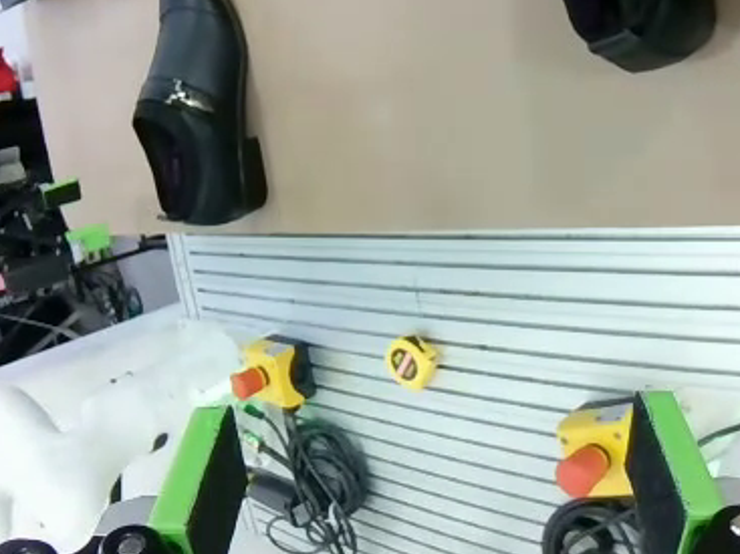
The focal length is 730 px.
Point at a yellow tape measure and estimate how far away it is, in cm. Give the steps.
Location: (412, 361)
Opposite edges: (393, 342), (430, 379)
Span in pixels = √((430 − 393)² + (379 − 342)²) = 52 px
Real span ≈ 5.9 cm
Depth = focal length × real span / span in pixels = 730 × 5.9 / 52 = 82.8 cm
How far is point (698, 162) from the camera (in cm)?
42.8
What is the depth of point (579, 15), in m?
0.370
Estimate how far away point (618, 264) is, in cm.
63.3
